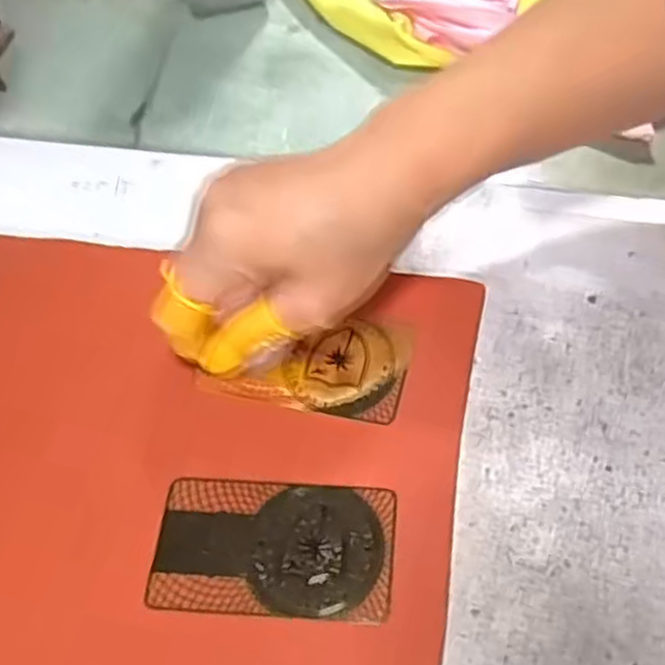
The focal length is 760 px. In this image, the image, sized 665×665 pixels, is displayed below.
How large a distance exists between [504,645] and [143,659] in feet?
0.405

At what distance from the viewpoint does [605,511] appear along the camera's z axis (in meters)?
0.282

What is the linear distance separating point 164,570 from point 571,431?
0.164m

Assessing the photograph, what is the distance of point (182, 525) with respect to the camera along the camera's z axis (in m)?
0.288

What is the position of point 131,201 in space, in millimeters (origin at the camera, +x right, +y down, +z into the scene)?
(-100, -66, 393)

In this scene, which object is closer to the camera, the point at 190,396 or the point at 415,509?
the point at 415,509

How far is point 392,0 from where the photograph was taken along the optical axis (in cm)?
43.0

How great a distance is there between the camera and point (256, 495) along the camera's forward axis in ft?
0.953

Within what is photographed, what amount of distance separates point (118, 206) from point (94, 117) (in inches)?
3.07

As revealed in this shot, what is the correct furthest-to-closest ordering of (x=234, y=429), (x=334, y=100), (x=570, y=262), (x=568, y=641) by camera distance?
(x=334, y=100) → (x=570, y=262) → (x=234, y=429) → (x=568, y=641)

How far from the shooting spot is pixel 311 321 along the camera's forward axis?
0.296 m

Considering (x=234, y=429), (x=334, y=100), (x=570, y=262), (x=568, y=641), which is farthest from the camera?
(x=334, y=100)

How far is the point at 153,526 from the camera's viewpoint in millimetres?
289

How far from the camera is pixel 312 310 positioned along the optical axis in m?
0.293

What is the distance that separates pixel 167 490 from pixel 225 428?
0.032m

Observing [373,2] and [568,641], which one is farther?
[373,2]

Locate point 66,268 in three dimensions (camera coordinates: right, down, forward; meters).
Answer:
(-0.122, -0.029, 0.366)

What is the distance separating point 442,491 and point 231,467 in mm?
82

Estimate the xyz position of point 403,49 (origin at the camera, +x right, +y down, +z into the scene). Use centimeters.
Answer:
(4.0, -15.7, 42.4)

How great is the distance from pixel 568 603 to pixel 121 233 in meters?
0.263

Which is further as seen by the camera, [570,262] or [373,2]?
[373,2]

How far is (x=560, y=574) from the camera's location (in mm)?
271

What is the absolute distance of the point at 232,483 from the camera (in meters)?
0.294
